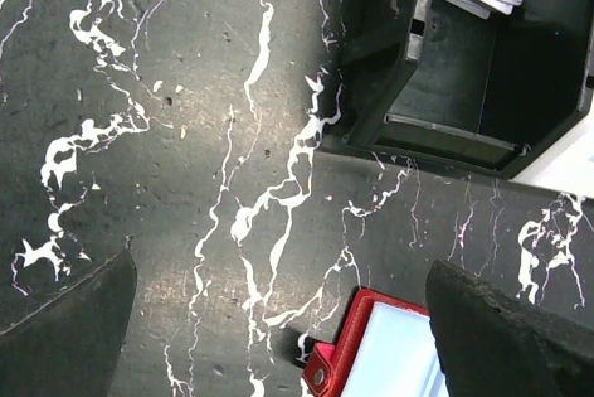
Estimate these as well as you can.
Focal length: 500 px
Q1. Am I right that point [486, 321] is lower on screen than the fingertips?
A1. Yes

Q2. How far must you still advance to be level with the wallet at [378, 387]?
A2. 1.4 inches

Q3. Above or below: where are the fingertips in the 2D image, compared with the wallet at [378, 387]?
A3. Above

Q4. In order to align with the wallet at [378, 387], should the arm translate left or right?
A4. Right

